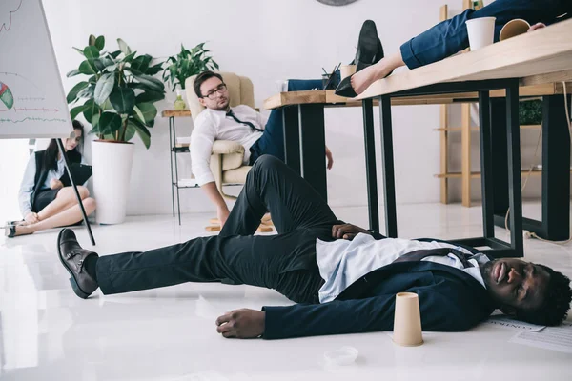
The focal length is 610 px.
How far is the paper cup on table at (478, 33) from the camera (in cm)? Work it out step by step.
Edges: (479, 17), (479, 48)
Real span ≈ 8.2 cm
Span in the image = 48 − 17 = 31 px
Distance = focal length × real span / span in the image = 610 × 8.2 / 31 = 161.4 cm
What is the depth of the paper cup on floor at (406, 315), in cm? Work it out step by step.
Edges: (408, 292), (407, 346)
Real span ≈ 13.3 cm
Span in the image = √((408 − 407)² + (346 − 292)²) = 54 px
Distance = focal length × real span / span in the image = 610 × 13.3 / 54 = 150.2 cm
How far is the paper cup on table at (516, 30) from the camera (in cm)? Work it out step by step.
Edges: (499, 35), (530, 25)
Real span ≈ 8.2 cm
Span in the image = √((530 − 499)² + (35 − 25)²) = 33 px
Distance = focal length × real span / span in the image = 610 × 8.2 / 33 = 151.6 cm
